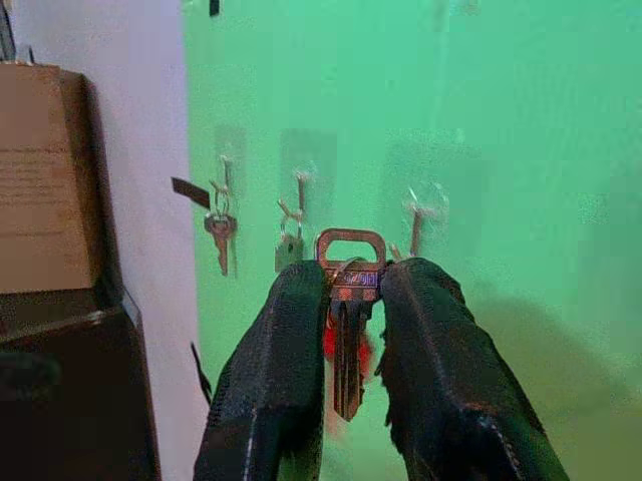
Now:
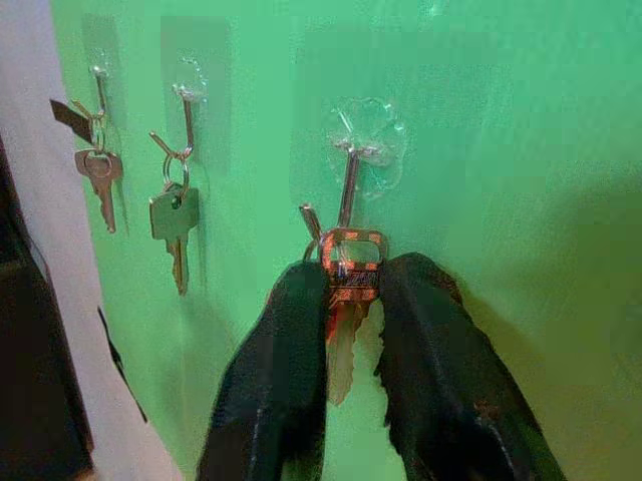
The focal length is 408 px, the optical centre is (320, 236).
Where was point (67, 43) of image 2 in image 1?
[198, 140]
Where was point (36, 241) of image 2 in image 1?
[132, 292]
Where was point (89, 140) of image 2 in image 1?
[208, 207]
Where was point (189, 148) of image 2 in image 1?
[300, 212]
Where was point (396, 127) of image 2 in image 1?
[444, 198]
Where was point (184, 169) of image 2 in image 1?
[298, 226]
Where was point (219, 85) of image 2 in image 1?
[326, 172]
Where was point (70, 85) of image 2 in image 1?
[196, 169]
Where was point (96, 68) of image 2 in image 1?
[225, 157]
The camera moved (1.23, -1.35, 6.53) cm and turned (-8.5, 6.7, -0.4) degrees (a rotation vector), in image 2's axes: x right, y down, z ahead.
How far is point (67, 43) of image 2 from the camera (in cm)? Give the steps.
Match in image 1: (198, 140)
Lens distortion: small
Without the rotation = (198, 140) rotated by (8.5, -6.7, 0.4) degrees = (137, 66)
Disparity in x = 137 - 67 = 70 px
Pixels from centre = 137 - 320 = -183 px
Depth = (focal length * move right - pixels from centre * move ahead) / disparity = (408 * 1.23 - (-183) * 6.53) / 70 = (501.84 - (-1194.99)) / 70 = 1696.83 / 70 = 24.2 cm
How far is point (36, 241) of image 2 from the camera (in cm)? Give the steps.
Match in image 1: (132, 292)
Lens distortion: small
Without the rotation = (132, 292) rotated by (8.5, -6.7, 0.4) degrees = (72, 231)
Disparity in x = 72 - 36 = 36 px
Pixels from centre = 72 - 320 = -248 px
Depth = (focal length * move right - pixels from centre * move ahead) / disparity = (408 * 1.23 - (-248) * 6.53) / 36 = (501.84 - (-1619.44)) / 36 = 2121.28 / 36 = 58.9 cm
